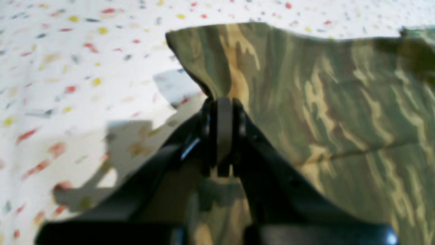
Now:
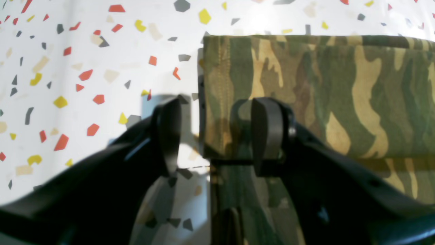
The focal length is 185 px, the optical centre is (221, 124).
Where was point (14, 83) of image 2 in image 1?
out of view
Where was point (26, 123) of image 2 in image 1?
out of view
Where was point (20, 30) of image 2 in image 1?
out of view
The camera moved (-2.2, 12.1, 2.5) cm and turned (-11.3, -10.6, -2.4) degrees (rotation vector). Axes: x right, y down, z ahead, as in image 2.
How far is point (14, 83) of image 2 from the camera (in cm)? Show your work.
Same point in image 1: out of view, so can't triangulate
Estimated depth ≈ 16.3 cm
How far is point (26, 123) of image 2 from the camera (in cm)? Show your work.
Same point in image 1: out of view, so can't triangulate
Estimated depth ≈ 15.5 cm
